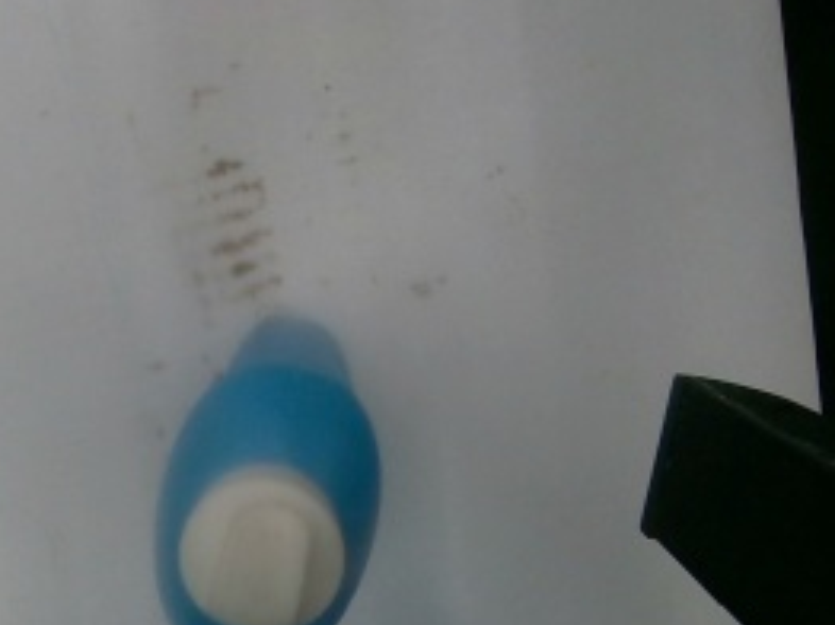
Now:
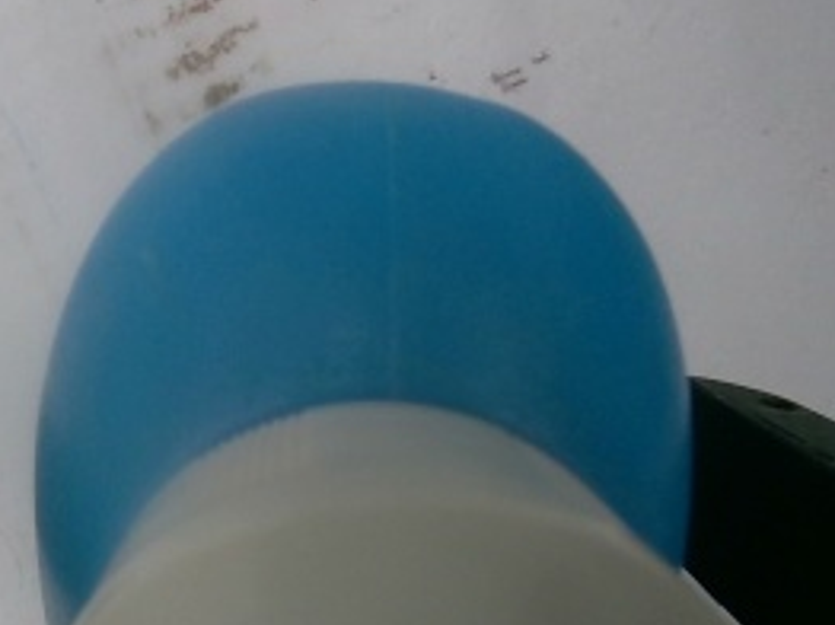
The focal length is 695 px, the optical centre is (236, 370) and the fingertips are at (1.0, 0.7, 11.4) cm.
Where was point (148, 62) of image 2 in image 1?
[200, 242]
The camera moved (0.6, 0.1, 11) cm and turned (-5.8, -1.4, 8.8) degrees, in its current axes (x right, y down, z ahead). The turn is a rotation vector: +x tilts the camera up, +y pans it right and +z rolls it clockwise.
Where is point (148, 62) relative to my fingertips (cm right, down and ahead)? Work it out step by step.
In image 1: (200, 242)
Lens distortion: small
With the camera's turn undone = (200, 242) rotated by (5.8, 1.4, -8.8) degrees = (191, 174)
Parallax in y = 174 − 62 = 112 px
Pixels from centre = 174 − 370 = -196 px
Depth = (focal length × move down − pixels from centre × move ahead) ÷ parallax = (695 × 0.1 − (-196) × 11) ÷ 112 = (69.5 − (-2156)) ÷ 112 = 2225.5 ÷ 112 = 19.9 cm
Right of the camera = (x − centre x) × depth ÷ focal length = (148 − 236) × 19.9 ÷ 695 = -2.5 cm
Down from the camera = (y − centre y) × depth ÷ focal length = (62 − 370) × 19.9 ÷ 695 = -8.8 cm
Offset = (right, down, depth) − fingertips = (-2.5, -8.8, 19.9) − (1.0, 0.7, 11.4) = (-3.5, -9.5, 8.5) cm
Between the fingers? no
